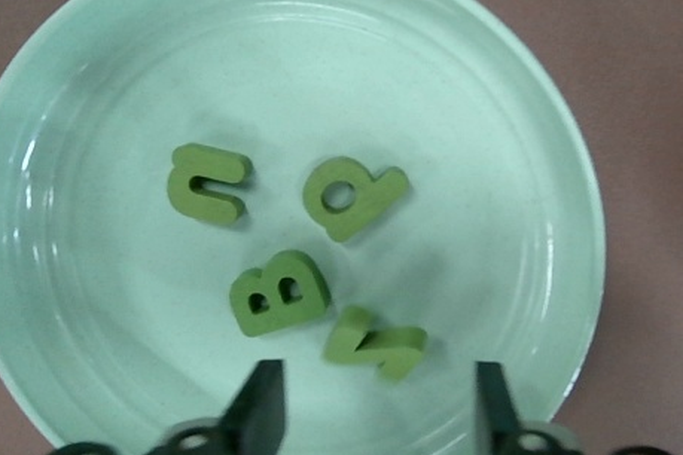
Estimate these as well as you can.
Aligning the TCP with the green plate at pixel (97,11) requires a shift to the left.
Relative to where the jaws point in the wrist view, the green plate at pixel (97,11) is 114 mm up.
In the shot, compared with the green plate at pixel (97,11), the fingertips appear lower.
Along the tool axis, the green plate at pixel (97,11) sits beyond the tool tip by 8 mm.
